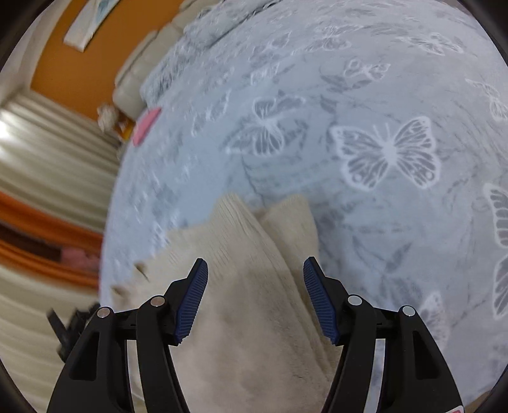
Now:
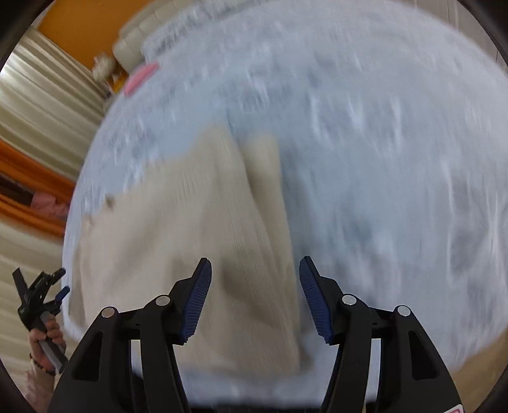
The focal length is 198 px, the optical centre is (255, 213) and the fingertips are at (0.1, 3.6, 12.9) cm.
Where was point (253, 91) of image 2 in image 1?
[264, 128]
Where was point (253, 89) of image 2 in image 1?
[263, 126]
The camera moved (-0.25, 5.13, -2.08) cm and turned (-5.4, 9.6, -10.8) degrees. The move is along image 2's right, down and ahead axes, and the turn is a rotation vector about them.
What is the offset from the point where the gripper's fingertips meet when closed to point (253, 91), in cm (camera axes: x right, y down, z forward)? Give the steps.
In image 1: (264, 128)
Lens distortion: too large to triangulate
Depth by eye: about 26.1 cm
Right of the camera: about -0.2 cm
Down from the camera: about -18.8 cm
From the fingertips = (right, down, depth) - fingertips = (-0.2, -18.8, 26.1) - (0.1, 3.6, 12.9) = (-0.3, -22.4, 13.2) cm
Would closing now pinch that exact spot? no
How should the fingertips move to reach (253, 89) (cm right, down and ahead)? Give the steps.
In image 1: (263, 126)
Lens distortion: too large to triangulate
Depth by eye: about 26.3 cm
Right of the camera: about -0.2 cm
Down from the camera: about -19.4 cm
From the fingertips = (right, down, depth) - fingertips = (-0.2, -19.4, 26.3) - (0.1, 3.6, 12.9) = (-0.3, -23.0, 13.4) cm
Would closing now pinch that exact spot? no
